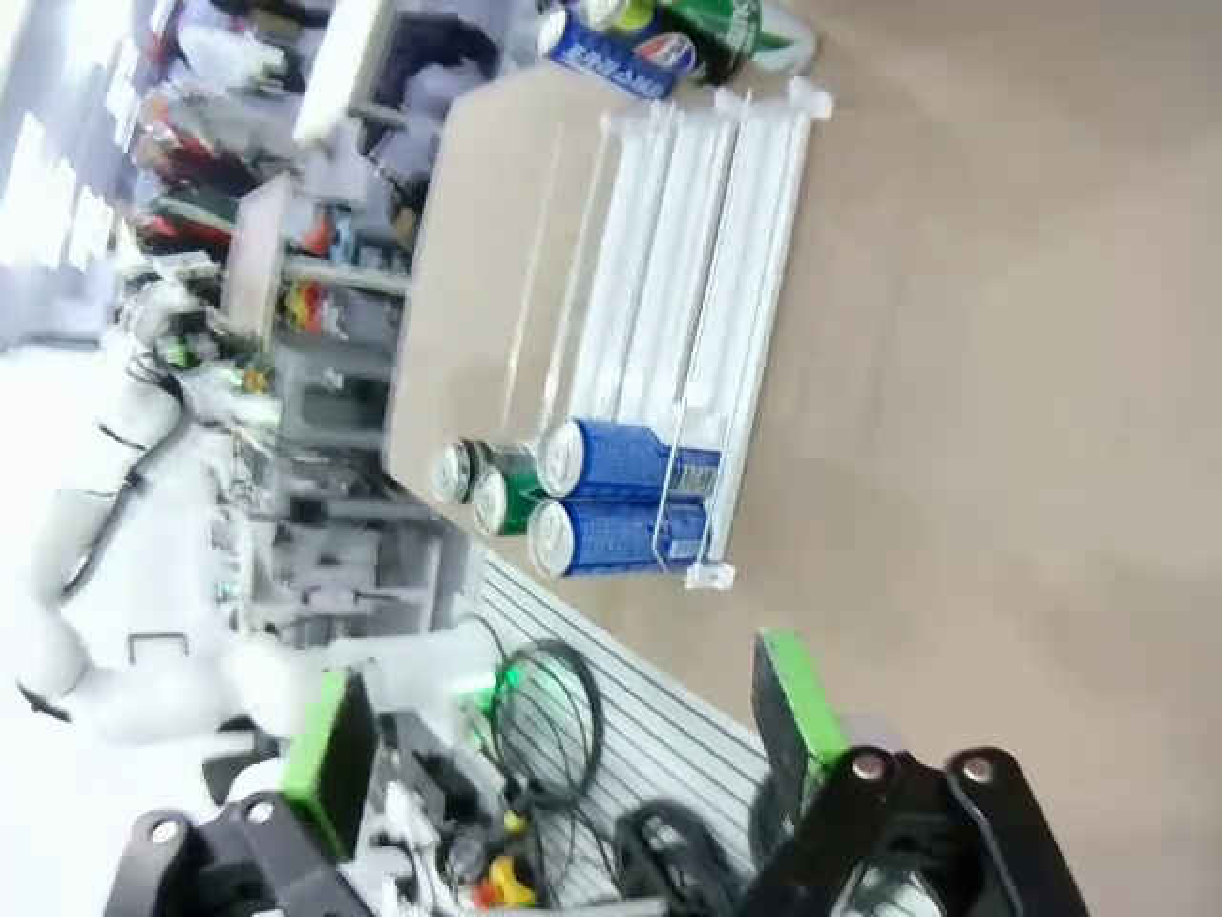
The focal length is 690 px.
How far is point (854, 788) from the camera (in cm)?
9.3
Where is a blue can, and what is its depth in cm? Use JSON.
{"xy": [575, 539], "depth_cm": 43.5}
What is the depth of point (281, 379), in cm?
243.7
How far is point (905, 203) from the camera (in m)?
0.407
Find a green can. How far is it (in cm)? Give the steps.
Position in the image: (506, 497)
Edges: (508, 472), (508, 533)
Apparent span = 533 - 472 = 61 px
Real span ≈ 4.5 cm
Distance = focal length · real span / apparent span = 690 · 4.5 / 61 = 50.9 cm
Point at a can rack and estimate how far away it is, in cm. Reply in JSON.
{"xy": [680, 285], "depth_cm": 55.7}
